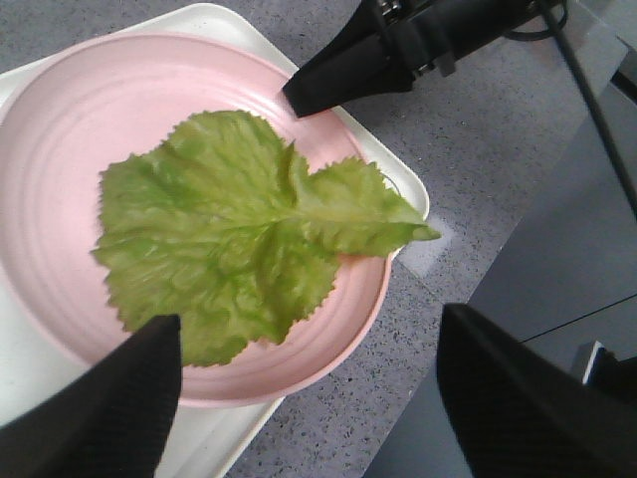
Prompt: To separate the leaf from the gripper, is it good advice to move the leaf toward the camera image's right?
Response: no

Prompt: Going to the leaf and then back again, does the gripper move rightward first, in the camera's view?
Response: no

